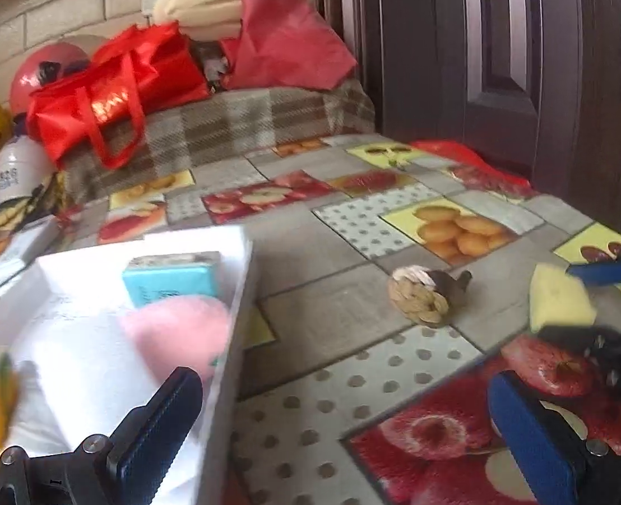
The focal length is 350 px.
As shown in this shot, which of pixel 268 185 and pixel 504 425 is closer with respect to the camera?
pixel 504 425

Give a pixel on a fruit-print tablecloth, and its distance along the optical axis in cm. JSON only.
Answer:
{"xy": [327, 472], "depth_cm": 13.8}

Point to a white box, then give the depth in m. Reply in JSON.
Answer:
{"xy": [238, 316], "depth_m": 0.190}

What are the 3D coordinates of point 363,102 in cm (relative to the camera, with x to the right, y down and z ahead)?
(12.0, -36.4, 77.2)

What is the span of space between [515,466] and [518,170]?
0.733m

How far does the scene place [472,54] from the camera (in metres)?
0.685

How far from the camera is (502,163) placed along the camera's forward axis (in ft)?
2.349

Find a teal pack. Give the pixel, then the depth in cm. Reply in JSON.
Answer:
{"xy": [170, 277], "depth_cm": 21.2}

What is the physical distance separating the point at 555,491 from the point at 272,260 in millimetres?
282

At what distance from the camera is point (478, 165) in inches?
29.07

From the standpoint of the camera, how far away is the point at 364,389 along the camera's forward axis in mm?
180

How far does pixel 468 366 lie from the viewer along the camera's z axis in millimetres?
182

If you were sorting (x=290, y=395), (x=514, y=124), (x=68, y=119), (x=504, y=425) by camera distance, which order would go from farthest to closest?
(x=514, y=124)
(x=68, y=119)
(x=290, y=395)
(x=504, y=425)

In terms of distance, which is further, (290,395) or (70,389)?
(290,395)

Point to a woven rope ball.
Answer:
(427, 293)

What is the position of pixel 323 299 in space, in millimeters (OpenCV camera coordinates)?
(10, 35, 257)

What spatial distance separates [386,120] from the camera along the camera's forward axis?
0.821 m

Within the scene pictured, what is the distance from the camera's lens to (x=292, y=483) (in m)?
0.134

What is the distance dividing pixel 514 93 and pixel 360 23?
434 mm

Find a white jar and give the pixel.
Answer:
(16,170)

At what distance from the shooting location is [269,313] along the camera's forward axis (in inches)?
9.77

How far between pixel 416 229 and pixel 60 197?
2.557 feet
